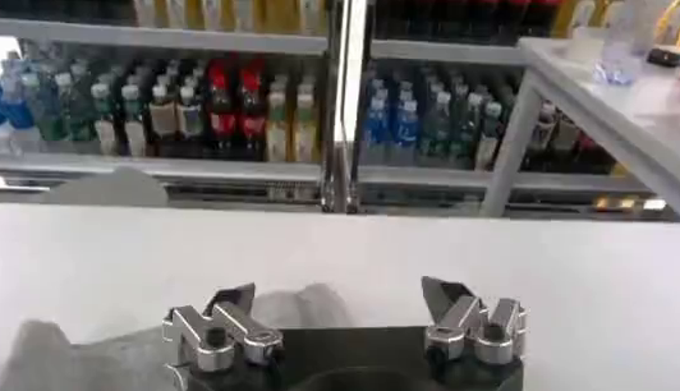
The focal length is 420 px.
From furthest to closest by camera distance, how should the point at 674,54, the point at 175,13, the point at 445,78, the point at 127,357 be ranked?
the point at 445,78
the point at 175,13
the point at 674,54
the point at 127,357

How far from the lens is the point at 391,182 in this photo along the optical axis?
1103 millimetres

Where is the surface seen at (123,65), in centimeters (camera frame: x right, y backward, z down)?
(-58.9, -113.5, -35.2)

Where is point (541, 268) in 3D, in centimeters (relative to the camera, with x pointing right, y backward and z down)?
(13.9, -29.3, 5.1)

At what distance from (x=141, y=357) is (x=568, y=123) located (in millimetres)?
1147

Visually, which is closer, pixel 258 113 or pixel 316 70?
pixel 258 113

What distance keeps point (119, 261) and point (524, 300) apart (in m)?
0.26

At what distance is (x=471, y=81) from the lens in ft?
3.88

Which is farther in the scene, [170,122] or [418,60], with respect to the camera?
[418,60]

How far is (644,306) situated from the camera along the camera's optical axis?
273mm

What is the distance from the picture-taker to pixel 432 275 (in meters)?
0.28

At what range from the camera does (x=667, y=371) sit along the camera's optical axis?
235 mm

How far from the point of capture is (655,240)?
0.33 metres

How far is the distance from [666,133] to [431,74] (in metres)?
0.73

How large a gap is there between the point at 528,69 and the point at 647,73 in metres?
0.20

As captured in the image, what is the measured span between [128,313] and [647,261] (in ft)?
1.16

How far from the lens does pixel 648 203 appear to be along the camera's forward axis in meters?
1.21

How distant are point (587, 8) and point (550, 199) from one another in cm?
49.9

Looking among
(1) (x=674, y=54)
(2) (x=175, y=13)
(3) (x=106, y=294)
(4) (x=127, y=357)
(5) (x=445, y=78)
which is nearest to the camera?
(4) (x=127, y=357)

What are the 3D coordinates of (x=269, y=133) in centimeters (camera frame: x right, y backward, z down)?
(-18.1, -107.5, -15.7)

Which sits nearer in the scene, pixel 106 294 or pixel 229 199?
pixel 106 294

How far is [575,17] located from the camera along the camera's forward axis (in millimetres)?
974

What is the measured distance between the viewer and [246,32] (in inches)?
37.57
